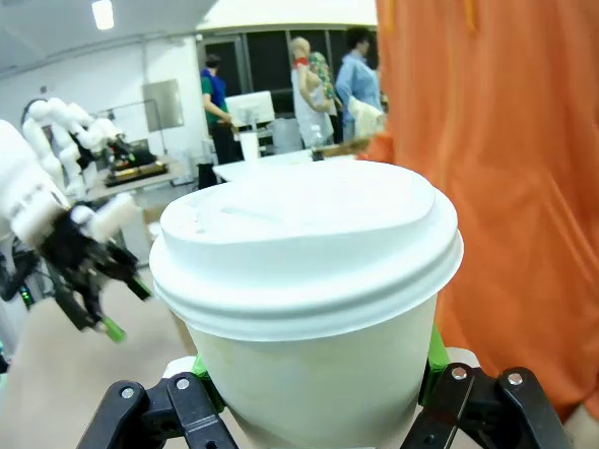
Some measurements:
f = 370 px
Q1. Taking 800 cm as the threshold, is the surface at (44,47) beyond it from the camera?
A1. No.

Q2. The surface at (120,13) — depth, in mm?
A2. 3773 mm.

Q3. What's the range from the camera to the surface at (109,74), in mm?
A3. 5355 mm.

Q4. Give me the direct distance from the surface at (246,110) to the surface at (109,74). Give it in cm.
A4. 274.6 cm.

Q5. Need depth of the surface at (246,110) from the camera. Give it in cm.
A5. 482.8 cm.

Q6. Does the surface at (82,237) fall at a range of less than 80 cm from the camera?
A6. Yes.

